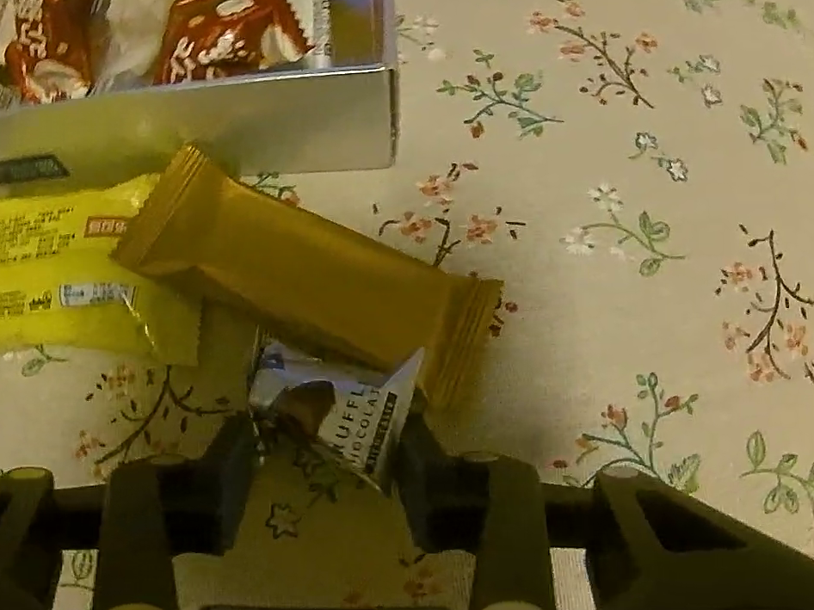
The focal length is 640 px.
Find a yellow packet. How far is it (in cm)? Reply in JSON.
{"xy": [43, 280], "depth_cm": 17.6}
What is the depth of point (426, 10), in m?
0.233
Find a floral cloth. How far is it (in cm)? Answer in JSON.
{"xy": [741, 214], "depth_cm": 18.4}
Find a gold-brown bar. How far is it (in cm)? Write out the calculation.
Position in the image: (320, 284)
Edges: (146, 201), (480, 349)
Size in the image = √((480 − 146)² + (349 − 201)²) = 365 px
True size ≈ 10.1 cm
Depth = focal length × true size / size in the image = 640 × 10.1 / 365 = 17.7 cm
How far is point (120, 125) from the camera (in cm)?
17.9
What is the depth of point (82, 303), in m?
0.172
